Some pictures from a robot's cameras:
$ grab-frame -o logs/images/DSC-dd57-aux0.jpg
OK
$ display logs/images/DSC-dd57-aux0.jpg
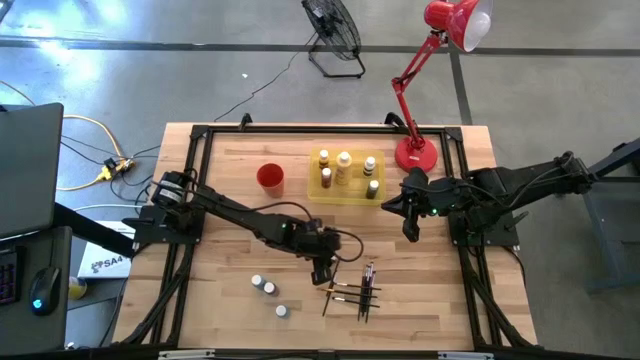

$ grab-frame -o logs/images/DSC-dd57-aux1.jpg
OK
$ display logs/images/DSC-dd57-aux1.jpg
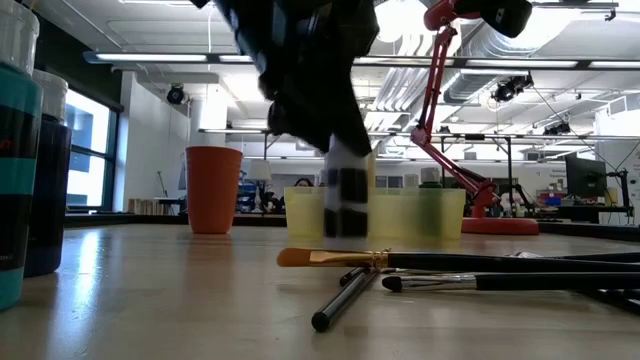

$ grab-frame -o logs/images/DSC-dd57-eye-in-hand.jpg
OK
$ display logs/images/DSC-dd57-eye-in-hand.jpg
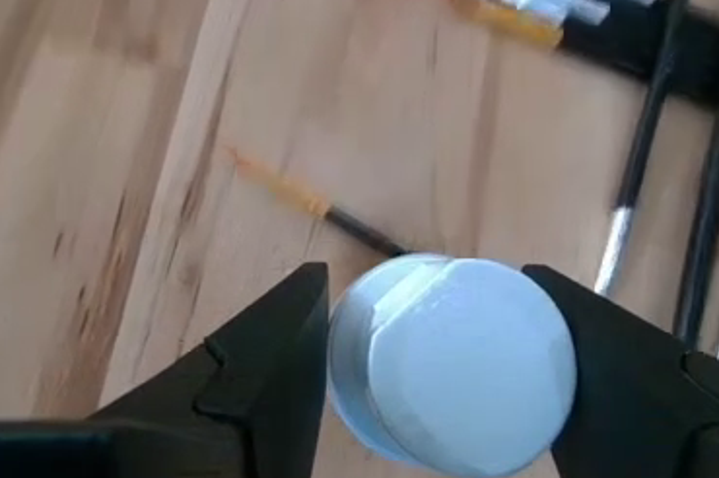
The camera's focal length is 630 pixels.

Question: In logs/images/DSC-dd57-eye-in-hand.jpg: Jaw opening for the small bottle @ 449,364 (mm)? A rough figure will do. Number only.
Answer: 35

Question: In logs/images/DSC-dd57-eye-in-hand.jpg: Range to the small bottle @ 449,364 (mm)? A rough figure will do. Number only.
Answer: 78

